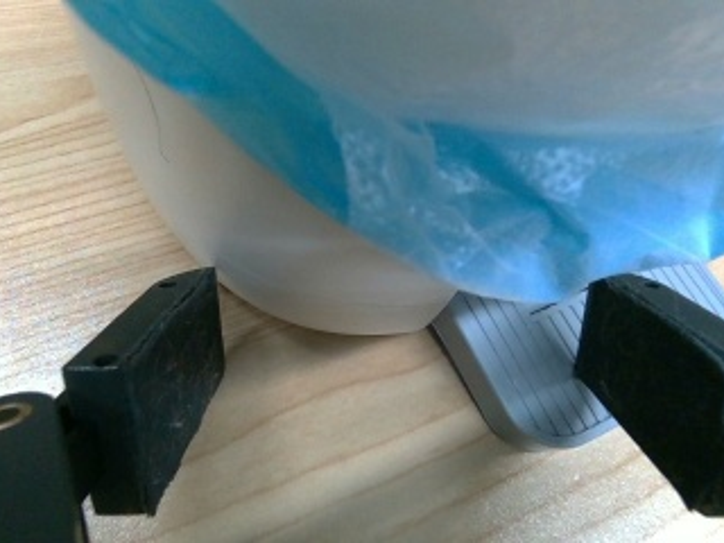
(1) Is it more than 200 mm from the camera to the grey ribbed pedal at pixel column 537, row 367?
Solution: no
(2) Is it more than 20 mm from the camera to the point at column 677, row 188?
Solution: yes
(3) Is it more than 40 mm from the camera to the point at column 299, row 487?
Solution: yes
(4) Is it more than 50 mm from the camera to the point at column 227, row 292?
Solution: yes
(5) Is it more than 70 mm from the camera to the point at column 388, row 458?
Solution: yes
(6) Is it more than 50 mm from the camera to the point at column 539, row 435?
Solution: yes
